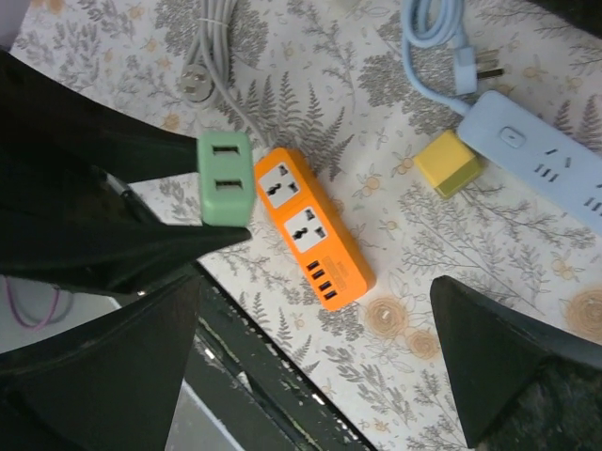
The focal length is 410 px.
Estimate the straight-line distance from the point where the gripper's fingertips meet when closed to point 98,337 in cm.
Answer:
7.9

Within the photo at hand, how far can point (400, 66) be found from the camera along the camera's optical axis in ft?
1.187

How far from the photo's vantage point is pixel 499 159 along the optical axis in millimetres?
308

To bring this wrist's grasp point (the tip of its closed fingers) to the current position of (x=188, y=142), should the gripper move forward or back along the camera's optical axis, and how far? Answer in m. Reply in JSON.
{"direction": "forward", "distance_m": 0.071}

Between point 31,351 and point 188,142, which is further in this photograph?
point 188,142

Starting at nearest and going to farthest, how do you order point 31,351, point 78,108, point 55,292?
point 31,351 → point 78,108 → point 55,292

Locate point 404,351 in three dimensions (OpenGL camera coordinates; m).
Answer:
(0.099, -0.120, -0.379)

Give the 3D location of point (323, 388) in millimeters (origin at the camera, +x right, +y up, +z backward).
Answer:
(23, -169, -418)

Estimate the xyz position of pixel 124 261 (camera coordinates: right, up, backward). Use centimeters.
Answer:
(-9.1, -1.9, -21.3)

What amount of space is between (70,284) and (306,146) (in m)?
0.264

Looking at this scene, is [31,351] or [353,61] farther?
[353,61]

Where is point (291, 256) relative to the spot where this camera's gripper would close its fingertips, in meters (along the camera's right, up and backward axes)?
(-0.015, -0.013, -0.273)

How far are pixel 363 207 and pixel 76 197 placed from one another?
24.6 centimetres

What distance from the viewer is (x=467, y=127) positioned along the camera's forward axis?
316 mm

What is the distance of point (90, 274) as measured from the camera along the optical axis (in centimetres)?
20.7

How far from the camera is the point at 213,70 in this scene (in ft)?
1.342

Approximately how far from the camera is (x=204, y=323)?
0.477m

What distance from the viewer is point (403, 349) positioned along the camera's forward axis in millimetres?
380

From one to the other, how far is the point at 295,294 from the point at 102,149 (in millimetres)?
258

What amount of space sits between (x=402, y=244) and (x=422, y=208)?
0.039 meters

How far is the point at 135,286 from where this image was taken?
233 millimetres

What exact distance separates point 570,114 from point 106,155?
33.1 cm

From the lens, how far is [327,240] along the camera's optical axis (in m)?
0.371

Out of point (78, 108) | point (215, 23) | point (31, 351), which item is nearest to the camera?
point (31, 351)

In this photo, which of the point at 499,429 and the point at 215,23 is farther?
the point at 215,23

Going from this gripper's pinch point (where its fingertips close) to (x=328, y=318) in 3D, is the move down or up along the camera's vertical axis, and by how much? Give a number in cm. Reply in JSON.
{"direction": "down", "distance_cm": 7.3}

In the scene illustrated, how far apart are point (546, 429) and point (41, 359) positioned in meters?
0.091
